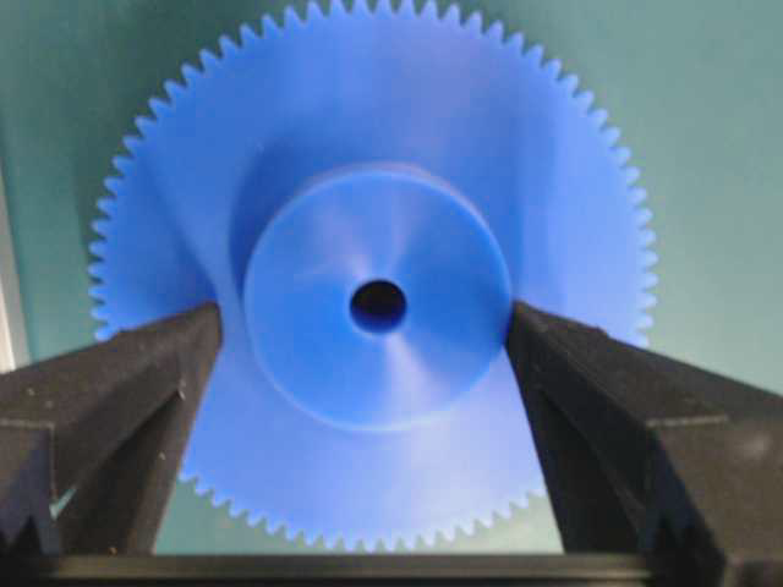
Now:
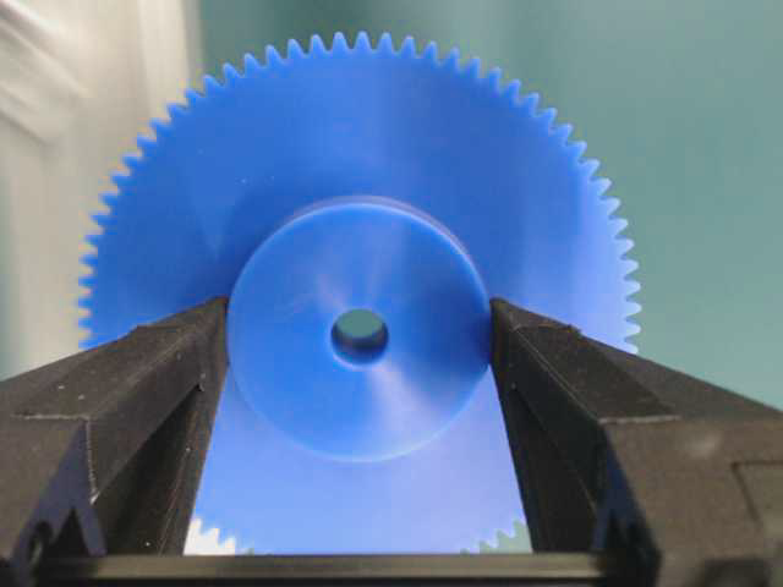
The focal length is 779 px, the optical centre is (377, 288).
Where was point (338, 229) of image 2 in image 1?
moved
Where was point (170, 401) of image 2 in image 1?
on the gripper
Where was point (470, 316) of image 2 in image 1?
moved
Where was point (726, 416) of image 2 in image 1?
on the gripper
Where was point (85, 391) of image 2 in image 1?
on the gripper
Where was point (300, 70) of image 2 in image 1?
moved
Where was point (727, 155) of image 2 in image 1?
out of view
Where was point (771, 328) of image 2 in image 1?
out of view
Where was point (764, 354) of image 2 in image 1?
out of view
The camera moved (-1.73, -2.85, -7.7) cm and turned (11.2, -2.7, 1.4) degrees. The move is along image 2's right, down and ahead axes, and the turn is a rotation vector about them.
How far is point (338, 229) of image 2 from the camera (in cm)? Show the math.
Same point in image 1: it moved, so can't triangulate
Estimated depth ≈ 15.4 cm
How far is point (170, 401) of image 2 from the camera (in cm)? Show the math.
Same point in image 1: it moves with the camera, so can't triangulate
Estimated depth ≈ 11.8 cm
